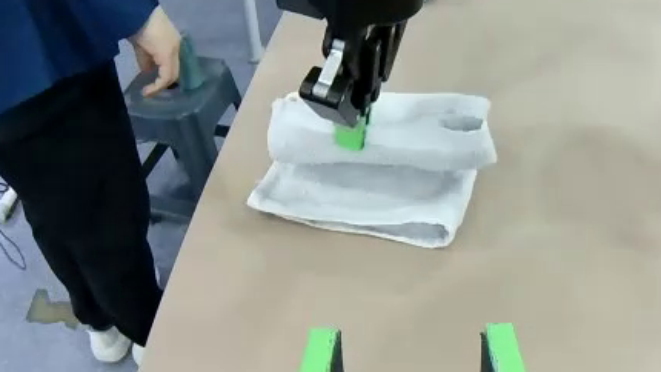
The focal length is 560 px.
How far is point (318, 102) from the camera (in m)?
0.352
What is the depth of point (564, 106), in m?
0.596
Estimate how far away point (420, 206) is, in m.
0.492
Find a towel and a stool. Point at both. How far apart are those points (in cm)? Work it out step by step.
Towel: at (405, 188), depth ≈ 50.7 cm
Stool: at (176, 119), depth ≈ 126.3 cm
Offset in the image plane ≈ 59.9 cm
Depth offset = 126.3 - 50.7 = 75.6 cm
Straight-line distance = √(offset in the image plane² + depth offset²) = √(59.9² + 75.6²) = 96.5 cm
